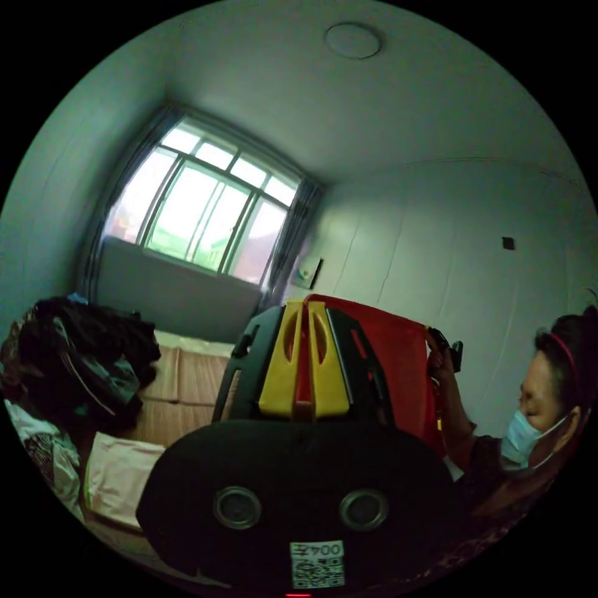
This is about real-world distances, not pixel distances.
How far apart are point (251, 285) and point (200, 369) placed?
1.624m

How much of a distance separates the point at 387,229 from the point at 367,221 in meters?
0.336

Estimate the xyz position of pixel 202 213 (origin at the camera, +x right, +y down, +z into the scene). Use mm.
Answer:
(-1435, -1296, 2079)

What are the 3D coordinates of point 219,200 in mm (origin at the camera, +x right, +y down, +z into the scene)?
(-1214, -1518, 2145)

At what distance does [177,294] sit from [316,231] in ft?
7.521

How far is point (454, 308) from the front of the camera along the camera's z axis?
1.085 meters

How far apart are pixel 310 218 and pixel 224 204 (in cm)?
142.6

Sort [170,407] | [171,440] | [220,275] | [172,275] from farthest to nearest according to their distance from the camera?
1. [220,275]
2. [172,275]
3. [170,407]
4. [171,440]

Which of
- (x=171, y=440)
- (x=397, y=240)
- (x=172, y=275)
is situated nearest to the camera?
(x=171, y=440)

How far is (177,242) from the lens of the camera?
2.006 m

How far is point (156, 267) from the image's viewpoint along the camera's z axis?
73.09 inches

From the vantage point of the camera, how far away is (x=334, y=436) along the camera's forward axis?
0.155 feet

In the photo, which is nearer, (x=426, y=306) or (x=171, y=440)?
(x=171, y=440)

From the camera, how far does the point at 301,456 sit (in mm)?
42

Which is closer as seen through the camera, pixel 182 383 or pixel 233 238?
pixel 182 383

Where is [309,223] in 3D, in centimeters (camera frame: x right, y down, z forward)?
(11.5, -139.5, 282.8)

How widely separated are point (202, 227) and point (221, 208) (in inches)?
15.03

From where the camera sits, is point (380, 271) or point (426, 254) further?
point (380, 271)

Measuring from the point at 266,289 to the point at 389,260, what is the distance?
1.938 metres

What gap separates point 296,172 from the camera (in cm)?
244.8

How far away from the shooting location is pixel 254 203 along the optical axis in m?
2.417

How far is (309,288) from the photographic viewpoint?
8.234 ft

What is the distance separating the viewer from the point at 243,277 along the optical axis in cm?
272.7
